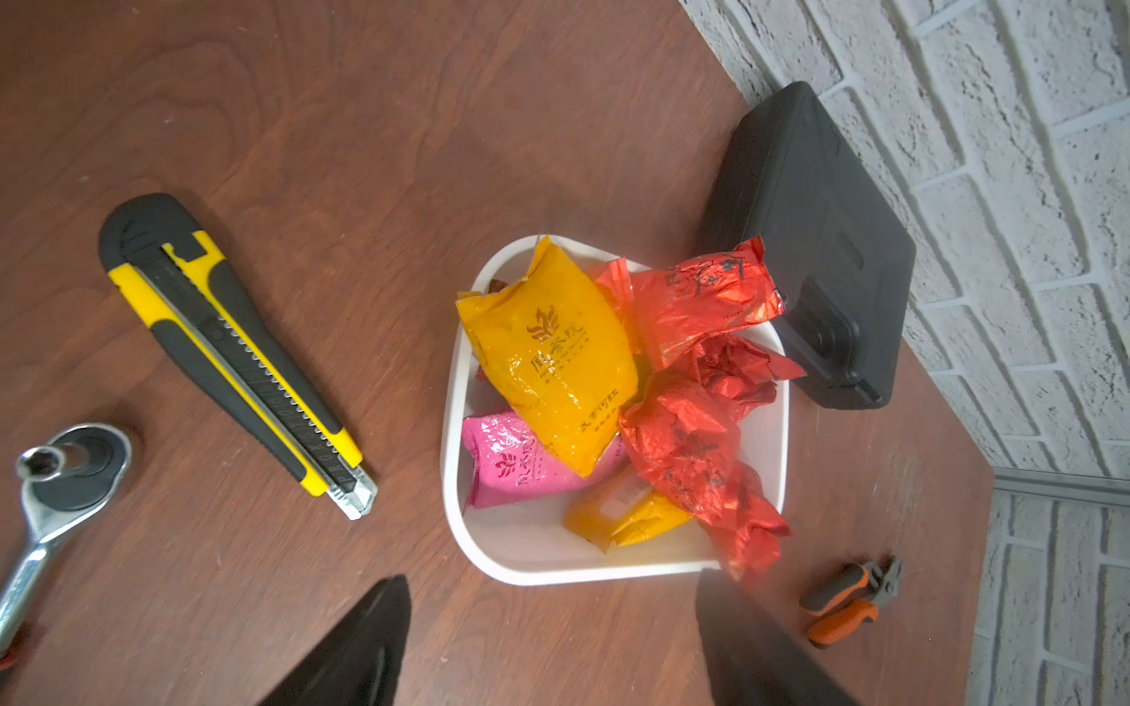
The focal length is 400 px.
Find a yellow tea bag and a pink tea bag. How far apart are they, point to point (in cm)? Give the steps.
Yellow tea bag: pixel (547, 336), depth ≈ 18.0 cm
Pink tea bag: pixel (519, 472), depth ≈ 22.7 cm
Offset across the image ≈ 7.2 cm
Depth offset = 22.7 - 18.0 = 4.7 cm
Straight-line distance = √(offset across the image² + depth offset²) = √(7.2² + 4.7²) = 8.6 cm
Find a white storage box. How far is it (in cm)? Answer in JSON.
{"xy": [539, 562], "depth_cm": 20.2}
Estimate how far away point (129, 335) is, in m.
0.18
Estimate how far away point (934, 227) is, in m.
0.44
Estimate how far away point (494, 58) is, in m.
0.28
